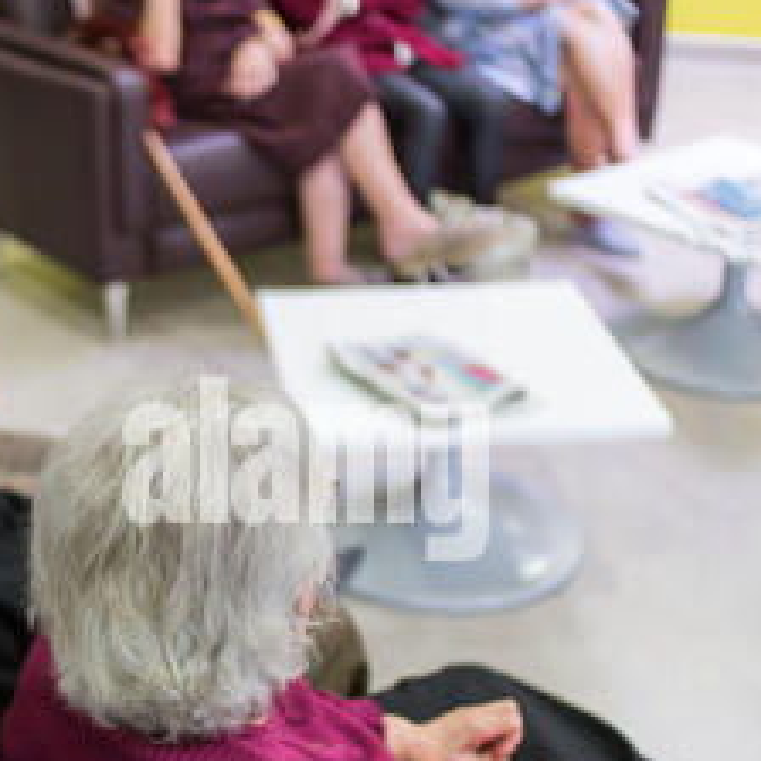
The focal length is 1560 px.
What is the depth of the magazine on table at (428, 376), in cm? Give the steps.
Opposite edges: (329, 350), (526, 397)
Actual size ≈ 33.8 cm
Size in pixels = √((526 − 329)² + (397 − 350)²) = 203 px
Depth = focal length × actual size / size in pixels = 1560 × 33.8 / 203 = 259.7 cm
